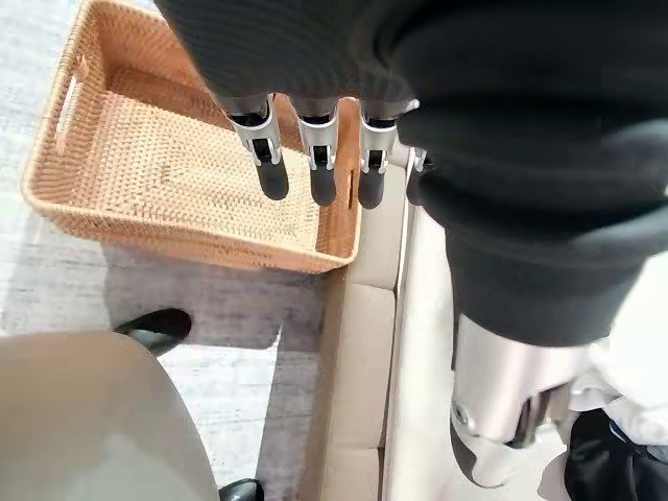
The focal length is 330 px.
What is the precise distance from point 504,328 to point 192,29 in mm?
89

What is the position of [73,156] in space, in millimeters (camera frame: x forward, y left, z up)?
(413, 337, 143)

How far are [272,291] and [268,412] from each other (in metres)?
0.219

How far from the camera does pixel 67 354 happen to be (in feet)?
0.617

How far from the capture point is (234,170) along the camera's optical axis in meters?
0.532

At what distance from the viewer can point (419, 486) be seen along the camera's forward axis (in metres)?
0.418

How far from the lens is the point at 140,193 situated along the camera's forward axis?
0.462 m

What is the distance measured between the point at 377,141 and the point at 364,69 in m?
0.076

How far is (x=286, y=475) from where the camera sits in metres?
0.590

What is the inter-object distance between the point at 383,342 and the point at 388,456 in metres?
0.149

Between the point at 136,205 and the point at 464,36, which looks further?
the point at 136,205

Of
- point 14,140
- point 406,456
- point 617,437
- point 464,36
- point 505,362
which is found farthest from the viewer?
point 14,140

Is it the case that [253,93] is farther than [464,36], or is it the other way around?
[253,93]

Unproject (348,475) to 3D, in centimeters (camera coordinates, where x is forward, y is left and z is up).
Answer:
(44.0, -0.9, -27.6)

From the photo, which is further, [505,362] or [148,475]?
[148,475]

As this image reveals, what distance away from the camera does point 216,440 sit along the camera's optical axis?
54.7 centimetres

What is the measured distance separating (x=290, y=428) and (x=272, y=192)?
54.7 cm

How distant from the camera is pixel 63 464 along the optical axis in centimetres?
14.1

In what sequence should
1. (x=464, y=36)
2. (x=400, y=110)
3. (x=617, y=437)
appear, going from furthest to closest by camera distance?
(x=617, y=437)
(x=400, y=110)
(x=464, y=36)

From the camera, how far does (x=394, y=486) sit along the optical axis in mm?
430

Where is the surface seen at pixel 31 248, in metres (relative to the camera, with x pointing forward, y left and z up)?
(0.482, 0.456, 0.030)

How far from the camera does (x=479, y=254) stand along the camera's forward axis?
6.7cm

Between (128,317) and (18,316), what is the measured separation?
5.30 inches
